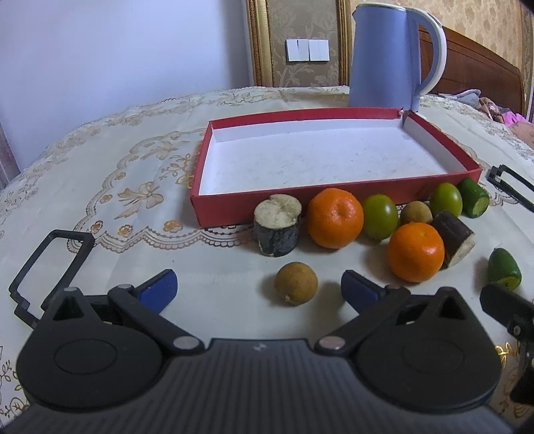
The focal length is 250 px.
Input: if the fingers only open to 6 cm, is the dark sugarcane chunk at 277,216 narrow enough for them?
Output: yes
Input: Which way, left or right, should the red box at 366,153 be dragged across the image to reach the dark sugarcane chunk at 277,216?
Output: left
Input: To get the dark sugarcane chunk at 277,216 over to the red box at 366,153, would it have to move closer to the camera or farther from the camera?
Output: farther
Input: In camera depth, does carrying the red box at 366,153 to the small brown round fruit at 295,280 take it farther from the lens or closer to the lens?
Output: closer
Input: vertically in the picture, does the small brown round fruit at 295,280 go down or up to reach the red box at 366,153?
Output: up
